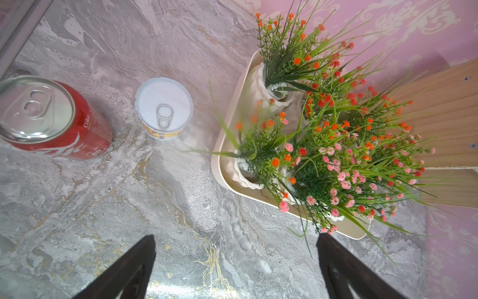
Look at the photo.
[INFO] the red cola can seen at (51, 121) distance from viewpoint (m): 0.144
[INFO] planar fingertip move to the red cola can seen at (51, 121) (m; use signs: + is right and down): -0.159, -0.041
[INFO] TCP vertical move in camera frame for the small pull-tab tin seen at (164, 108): up
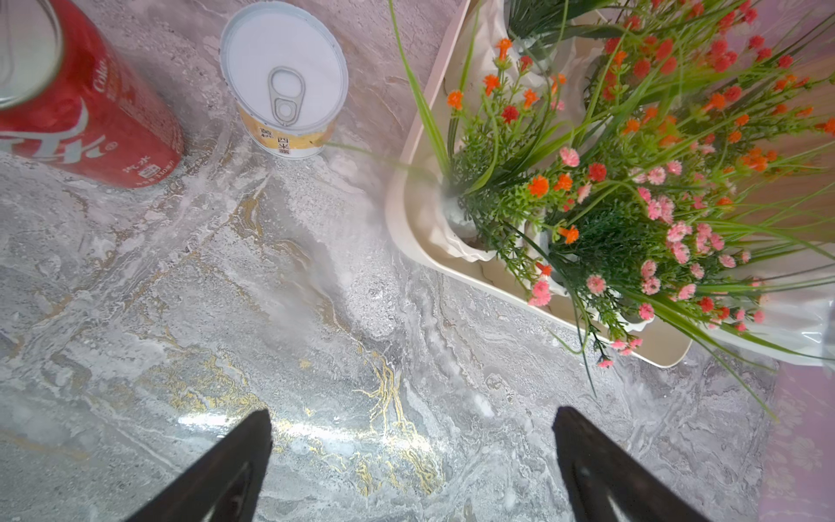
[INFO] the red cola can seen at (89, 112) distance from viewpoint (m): 0.122
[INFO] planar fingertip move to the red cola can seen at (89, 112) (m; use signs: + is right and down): -0.136, -0.083
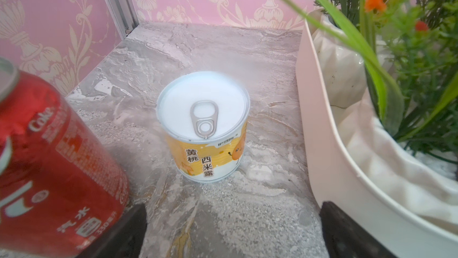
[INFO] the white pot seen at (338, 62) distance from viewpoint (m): 0.192
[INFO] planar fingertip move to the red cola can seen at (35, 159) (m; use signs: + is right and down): -0.084, -0.036
